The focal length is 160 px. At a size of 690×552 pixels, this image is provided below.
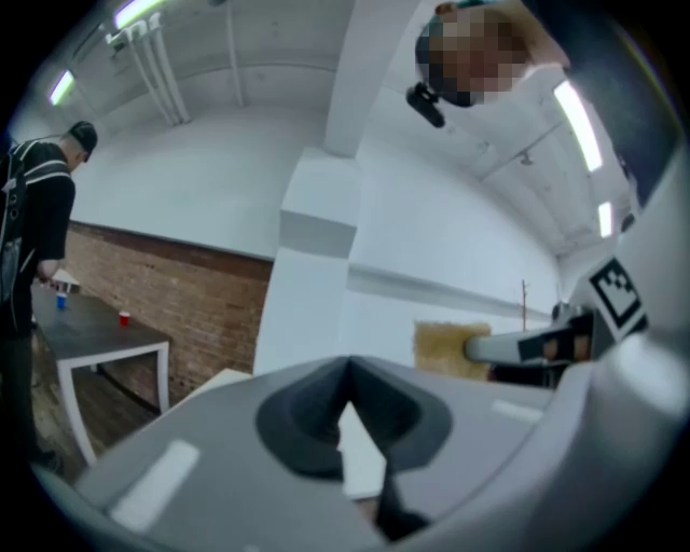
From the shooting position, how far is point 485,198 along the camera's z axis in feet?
5.337

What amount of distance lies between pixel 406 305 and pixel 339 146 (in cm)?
120.6

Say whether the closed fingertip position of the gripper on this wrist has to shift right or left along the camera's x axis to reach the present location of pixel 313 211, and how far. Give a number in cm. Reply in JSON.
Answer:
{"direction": "left", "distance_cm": 17.7}

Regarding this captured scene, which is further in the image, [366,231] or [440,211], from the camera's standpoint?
[440,211]

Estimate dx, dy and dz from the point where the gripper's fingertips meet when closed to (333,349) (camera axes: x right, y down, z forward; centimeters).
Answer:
(-7.5, 34.6, 70.9)

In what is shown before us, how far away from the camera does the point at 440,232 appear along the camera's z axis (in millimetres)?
1230

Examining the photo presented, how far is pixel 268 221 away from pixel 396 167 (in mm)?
1189

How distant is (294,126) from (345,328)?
71.64 inches

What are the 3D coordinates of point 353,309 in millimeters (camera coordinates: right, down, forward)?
(45, 234, 1073)

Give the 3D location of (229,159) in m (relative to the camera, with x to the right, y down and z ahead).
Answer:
(-0.931, -0.924, 0.963)

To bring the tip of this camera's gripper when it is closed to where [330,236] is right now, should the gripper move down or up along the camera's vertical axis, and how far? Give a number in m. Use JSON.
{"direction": "up", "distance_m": 0.260}

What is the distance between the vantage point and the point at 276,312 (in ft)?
2.611

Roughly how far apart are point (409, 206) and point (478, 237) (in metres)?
0.865

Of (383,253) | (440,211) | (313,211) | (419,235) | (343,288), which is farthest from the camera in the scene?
(440,211)

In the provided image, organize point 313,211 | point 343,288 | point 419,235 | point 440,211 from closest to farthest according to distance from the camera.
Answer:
1. point 313,211
2. point 343,288
3. point 419,235
4. point 440,211

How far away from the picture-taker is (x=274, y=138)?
1.097 meters

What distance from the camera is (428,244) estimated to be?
1166 millimetres

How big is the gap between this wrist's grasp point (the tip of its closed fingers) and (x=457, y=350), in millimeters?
111

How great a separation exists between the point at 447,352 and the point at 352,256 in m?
0.873

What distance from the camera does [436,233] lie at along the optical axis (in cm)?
121.4

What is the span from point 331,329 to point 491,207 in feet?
7.915

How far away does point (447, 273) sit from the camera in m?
1.154

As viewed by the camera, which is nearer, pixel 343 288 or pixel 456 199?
pixel 343 288

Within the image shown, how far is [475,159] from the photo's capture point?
5.034 ft

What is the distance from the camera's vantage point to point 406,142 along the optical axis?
1.460 metres

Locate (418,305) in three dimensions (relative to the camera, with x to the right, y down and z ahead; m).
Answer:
(0.567, 0.240, 1.201)

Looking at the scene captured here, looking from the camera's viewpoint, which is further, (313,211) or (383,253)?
(383,253)
